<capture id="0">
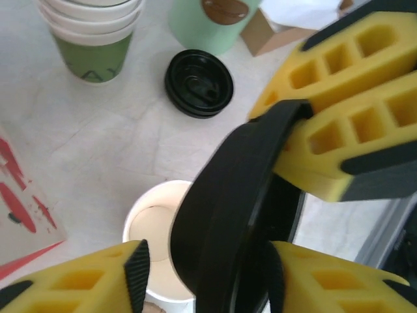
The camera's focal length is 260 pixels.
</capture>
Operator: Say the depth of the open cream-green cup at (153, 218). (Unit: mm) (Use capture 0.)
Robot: 296
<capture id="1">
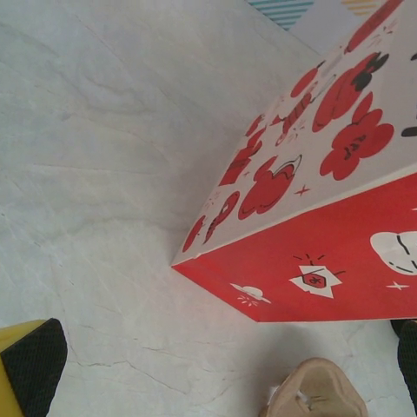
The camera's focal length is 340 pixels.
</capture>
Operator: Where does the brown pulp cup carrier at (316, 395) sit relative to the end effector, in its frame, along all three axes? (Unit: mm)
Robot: right 86, down 237 and forward 150
